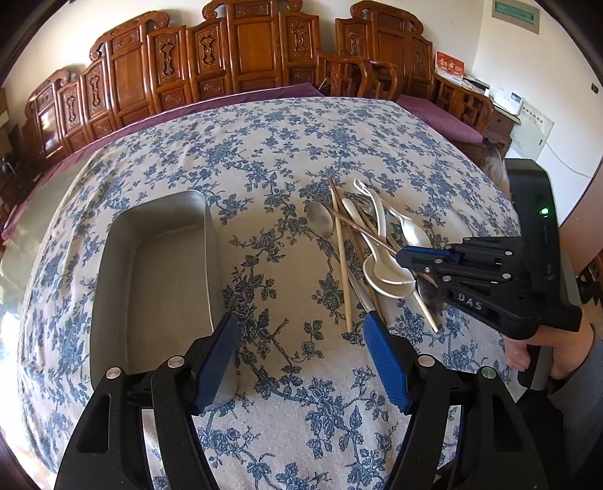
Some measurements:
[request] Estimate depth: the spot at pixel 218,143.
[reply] 39.2 centimetres from the camera.
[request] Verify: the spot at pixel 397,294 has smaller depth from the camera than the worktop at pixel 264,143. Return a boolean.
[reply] true
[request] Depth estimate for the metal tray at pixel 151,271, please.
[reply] Estimated at 22.3 centimetres.
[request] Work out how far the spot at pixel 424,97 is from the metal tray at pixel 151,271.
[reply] Roughly 174.5 centimetres.
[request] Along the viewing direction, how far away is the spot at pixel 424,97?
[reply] Its depth is about 113.4 centimetres.
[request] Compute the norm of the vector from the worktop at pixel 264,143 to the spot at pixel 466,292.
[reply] Roughly 38.8 centimetres.
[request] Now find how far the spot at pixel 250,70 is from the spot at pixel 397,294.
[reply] My estimate is 127.5 centimetres.
